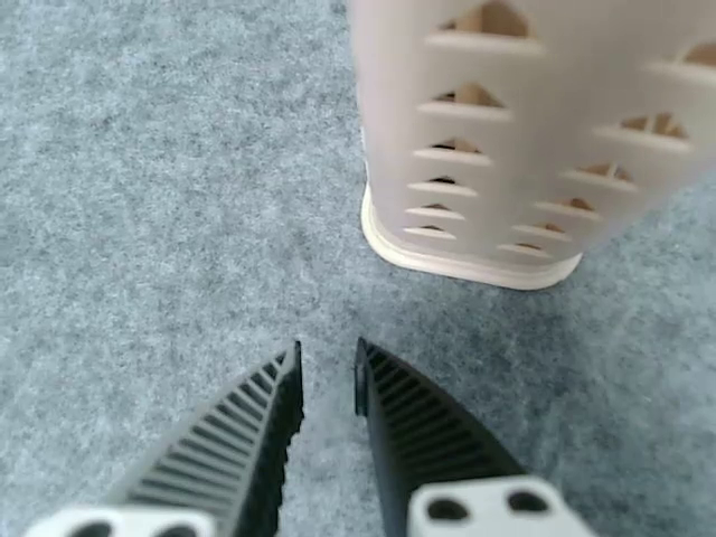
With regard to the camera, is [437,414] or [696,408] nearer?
[437,414]

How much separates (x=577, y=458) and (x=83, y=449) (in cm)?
13.8

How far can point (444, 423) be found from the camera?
8.9 centimetres

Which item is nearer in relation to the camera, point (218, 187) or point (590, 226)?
point (590, 226)

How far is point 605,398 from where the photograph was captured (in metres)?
0.143

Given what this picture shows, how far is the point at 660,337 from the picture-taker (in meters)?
0.146

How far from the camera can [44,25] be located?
6.62 inches

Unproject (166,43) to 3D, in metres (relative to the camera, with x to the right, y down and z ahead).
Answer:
(-0.059, -0.071, 0.166)

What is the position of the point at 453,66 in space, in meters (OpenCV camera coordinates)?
(0.014, -0.025, 0.065)

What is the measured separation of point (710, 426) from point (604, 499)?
36 millimetres

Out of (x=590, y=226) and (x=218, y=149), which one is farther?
(x=218, y=149)

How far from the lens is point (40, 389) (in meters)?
0.147

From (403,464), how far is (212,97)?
129 mm

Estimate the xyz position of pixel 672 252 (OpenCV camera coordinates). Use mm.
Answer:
(95, -3, 149)

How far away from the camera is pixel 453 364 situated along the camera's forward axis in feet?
0.479

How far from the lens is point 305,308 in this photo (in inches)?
5.90

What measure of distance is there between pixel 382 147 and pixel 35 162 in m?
0.125

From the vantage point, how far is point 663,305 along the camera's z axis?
0.147m

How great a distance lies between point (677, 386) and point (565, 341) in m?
0.033

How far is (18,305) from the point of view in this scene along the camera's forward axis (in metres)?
0.152
